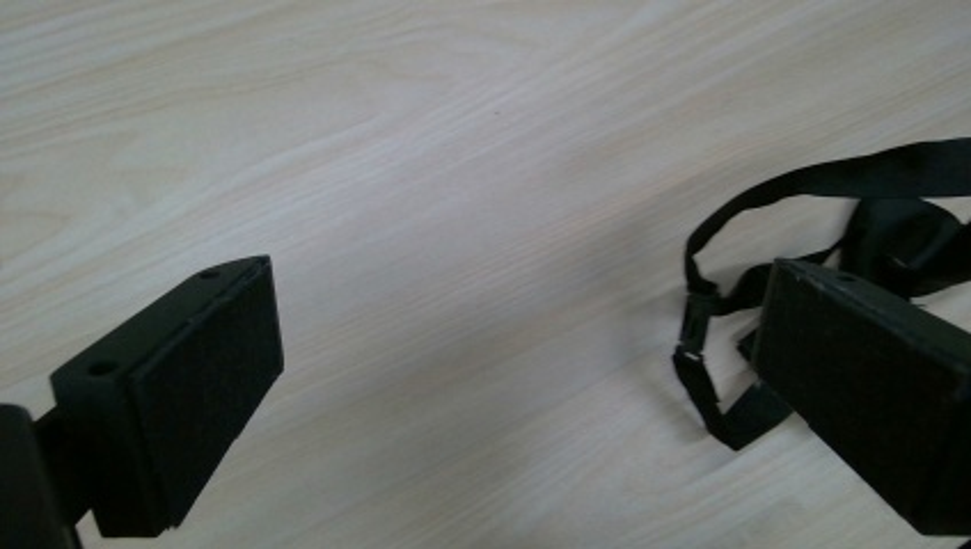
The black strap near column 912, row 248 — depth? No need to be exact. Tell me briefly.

I'd estimate 18 cm.

